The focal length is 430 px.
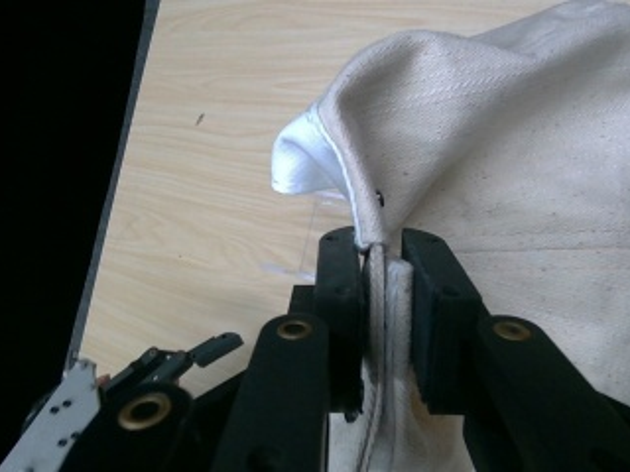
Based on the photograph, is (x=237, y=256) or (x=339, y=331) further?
(x=237, y=256)

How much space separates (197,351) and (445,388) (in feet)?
0.95

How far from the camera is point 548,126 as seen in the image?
150 millimetres

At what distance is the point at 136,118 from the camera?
0.53 m

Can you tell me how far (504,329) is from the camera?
70 millimetres

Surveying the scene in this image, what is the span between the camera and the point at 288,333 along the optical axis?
0.07 metres

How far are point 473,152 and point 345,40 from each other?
0.30 meters

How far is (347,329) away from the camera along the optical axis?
0.08 metres

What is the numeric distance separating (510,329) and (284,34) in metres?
0.43

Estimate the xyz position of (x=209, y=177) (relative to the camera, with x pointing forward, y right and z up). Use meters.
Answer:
(0.464, -0.111, 0.062)

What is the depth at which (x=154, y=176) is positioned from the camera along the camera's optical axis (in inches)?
19.82

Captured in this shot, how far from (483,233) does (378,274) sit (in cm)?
8.4

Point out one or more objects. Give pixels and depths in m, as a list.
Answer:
- bag (538, 166): 0.154 m

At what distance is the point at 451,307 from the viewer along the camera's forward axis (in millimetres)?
73

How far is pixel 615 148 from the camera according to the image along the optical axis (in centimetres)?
14.8

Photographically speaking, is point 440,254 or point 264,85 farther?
point 264,85

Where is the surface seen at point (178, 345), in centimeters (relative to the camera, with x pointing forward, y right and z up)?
(46.2, -14.4, -11.6)

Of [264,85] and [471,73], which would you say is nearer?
[471,73]
